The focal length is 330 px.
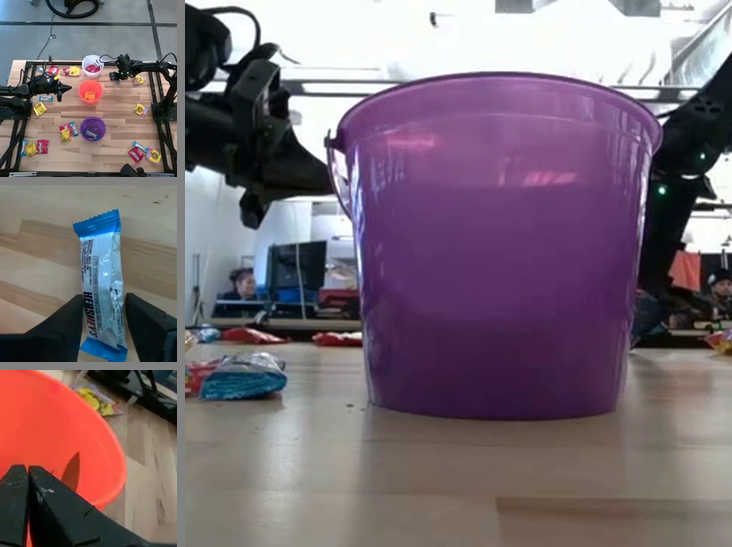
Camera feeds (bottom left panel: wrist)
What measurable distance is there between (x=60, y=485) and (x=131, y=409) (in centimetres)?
56.6

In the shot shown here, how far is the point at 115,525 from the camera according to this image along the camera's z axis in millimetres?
73

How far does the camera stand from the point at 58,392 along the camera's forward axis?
285mm

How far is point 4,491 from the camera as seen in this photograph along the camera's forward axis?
80 millimetres

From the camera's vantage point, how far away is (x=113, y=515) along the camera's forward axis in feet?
1.29

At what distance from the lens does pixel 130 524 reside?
0.40m

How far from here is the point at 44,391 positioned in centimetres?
28.4

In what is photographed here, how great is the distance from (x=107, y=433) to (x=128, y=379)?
0.43 m

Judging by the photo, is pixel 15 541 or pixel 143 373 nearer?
pixel 15 541

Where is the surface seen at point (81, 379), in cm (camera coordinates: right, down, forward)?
(-1.4, -14.6, 61.7)

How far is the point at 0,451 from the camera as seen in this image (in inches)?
12.03

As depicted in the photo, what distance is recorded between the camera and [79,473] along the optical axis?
0.28 m

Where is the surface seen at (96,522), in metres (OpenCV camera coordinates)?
(0.001, 0.013, 0.072)

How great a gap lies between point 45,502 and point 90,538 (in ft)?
0.06

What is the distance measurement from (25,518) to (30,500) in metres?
0.02

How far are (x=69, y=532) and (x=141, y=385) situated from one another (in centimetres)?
63.9

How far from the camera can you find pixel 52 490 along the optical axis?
3.35 inches

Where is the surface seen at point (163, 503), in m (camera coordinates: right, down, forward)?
(0.091, 0.057, 0.468)

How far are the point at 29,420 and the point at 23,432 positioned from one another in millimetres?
13
